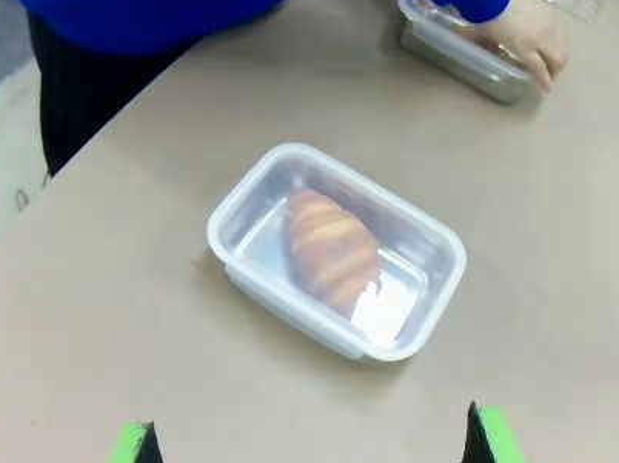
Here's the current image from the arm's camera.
Q1. The croissant — how wide is it in reality?
A1. approximately 3.7 in

